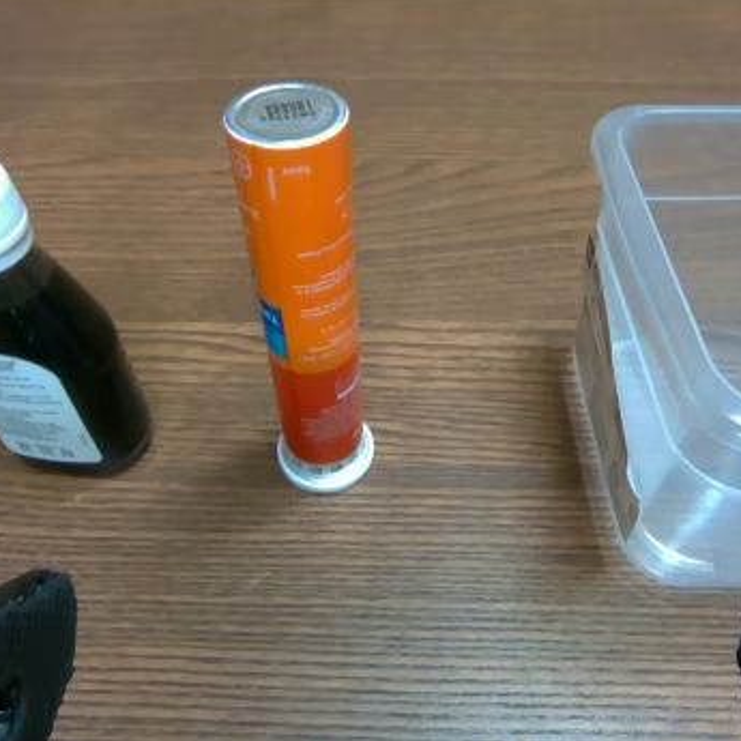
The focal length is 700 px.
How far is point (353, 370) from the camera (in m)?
0.207
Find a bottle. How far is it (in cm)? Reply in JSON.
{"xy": [33, 355], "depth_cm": 19.8}
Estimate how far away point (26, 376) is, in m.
0.204
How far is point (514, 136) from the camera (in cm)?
39.6
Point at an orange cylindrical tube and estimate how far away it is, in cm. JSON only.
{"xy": [286, 123], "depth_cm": 14.8}
